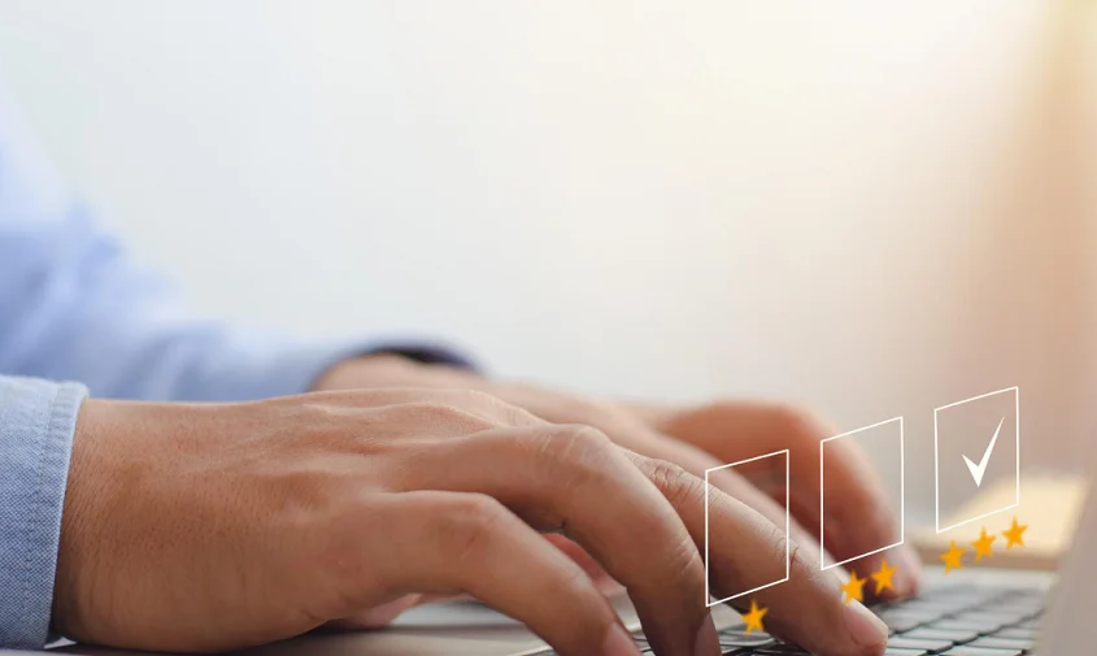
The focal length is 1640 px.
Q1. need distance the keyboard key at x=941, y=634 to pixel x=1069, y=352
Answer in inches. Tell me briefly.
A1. Measured in 3D, the distance from the keyboard key at x=941, y=634 to pixel x=1069, y=352 is 3.5 in.

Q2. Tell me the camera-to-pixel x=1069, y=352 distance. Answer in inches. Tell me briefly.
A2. The camera is separated from pixel x=1069, y=352 by 14.8 in.

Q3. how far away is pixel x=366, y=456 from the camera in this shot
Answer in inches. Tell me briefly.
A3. Pixel x=366, y=456 sits 11.6 in from the camera.

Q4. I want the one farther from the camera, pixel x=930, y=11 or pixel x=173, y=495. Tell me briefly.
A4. Comparing how far pixel x=930, y=11 and pixel x=173, y=495 are from the camera, the farther is pixel x=930, y=11.

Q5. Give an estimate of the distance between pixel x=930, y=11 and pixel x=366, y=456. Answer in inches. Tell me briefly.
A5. The distance of pixel x=930, y=11 from pixel x=366, y=456 is about 6.3 in.

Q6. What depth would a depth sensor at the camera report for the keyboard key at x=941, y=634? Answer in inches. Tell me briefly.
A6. The distance from the camera to the keyboard key at x=941, y=634 is 12.6 in.

